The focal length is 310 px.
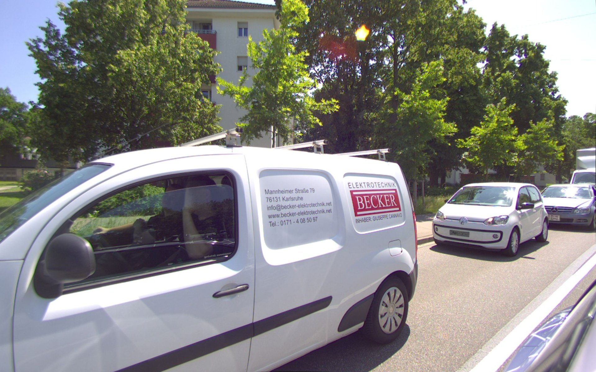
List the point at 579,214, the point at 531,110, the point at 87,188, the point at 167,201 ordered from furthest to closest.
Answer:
the point at 531,110 → the point at 579,214 → the point at 167,201 → the point at 87,188

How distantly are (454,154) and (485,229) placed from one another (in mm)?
20977

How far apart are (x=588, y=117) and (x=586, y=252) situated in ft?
216

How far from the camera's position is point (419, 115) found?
44.2 ft

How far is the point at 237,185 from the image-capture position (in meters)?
2.05

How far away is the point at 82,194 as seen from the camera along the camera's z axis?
1484 millimetres

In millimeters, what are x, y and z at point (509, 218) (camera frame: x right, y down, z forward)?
(4346, 694, 6202)

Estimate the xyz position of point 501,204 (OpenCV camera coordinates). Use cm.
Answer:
(440, 46, 654)

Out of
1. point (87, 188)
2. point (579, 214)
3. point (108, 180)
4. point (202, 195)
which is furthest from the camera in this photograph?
point (579, 214)

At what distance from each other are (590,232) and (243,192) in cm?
1162

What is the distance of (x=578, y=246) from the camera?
7010 millimetres

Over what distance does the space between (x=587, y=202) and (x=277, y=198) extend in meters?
12.0

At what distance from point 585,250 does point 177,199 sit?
28.1 ft

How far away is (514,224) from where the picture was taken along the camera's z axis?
6145mm

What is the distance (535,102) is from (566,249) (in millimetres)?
30957

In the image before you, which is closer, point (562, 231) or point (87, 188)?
point (87, 188)

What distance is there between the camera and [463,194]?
8.45m

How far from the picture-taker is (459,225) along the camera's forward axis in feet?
22.1

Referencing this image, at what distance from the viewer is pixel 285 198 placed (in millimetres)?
2237

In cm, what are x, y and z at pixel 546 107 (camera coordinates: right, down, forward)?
(2576, -742, 3150)

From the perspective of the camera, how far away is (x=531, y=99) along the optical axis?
3128 cm

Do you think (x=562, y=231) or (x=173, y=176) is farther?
(x=562, y=231)

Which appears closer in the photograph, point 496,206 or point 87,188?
point 87,188
